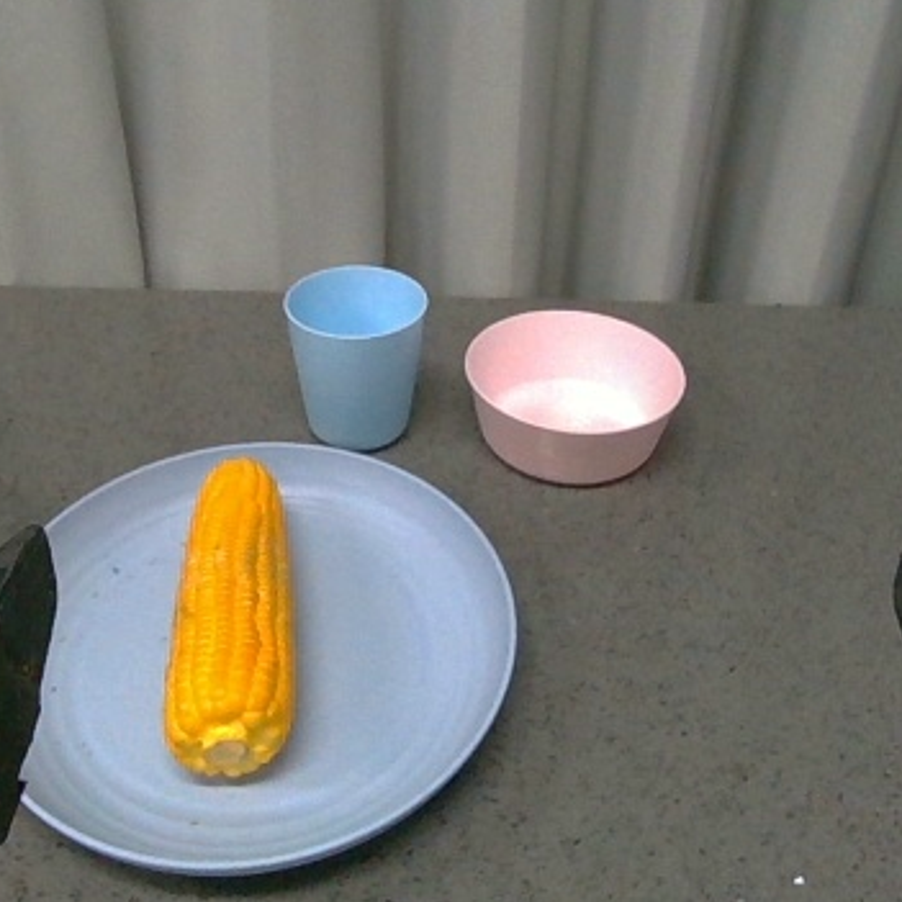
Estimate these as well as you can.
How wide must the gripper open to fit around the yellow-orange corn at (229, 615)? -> 4.7 cm
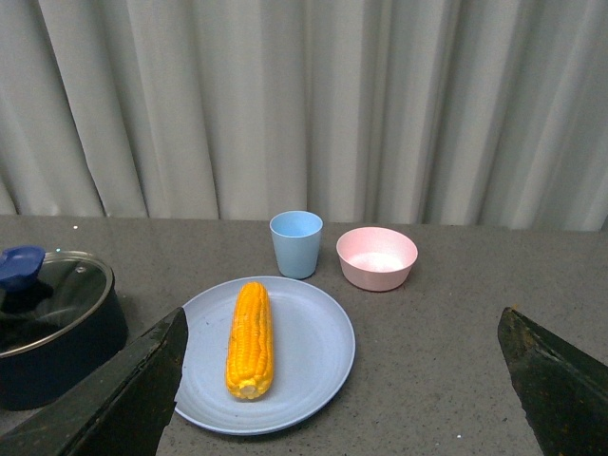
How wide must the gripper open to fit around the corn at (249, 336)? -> 4.7 cm
